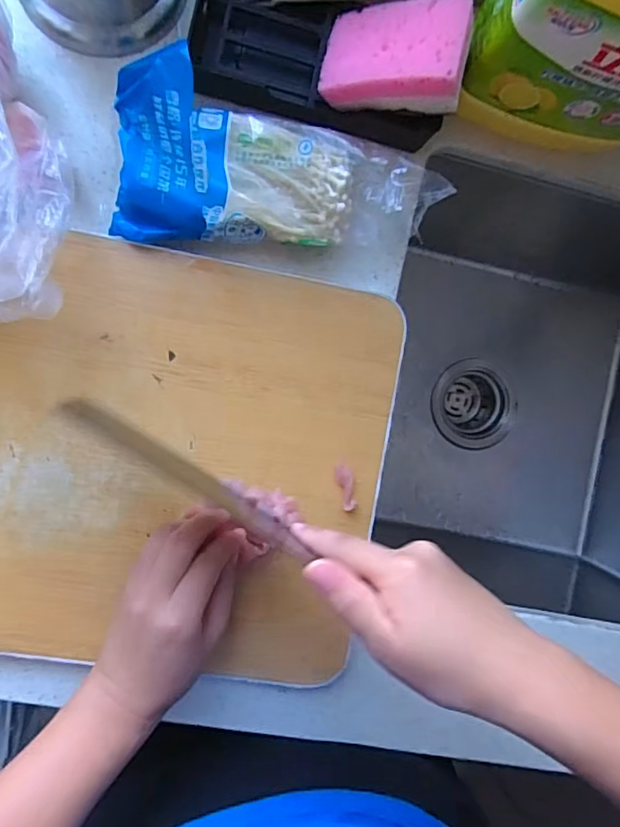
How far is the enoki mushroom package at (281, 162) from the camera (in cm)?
37.1
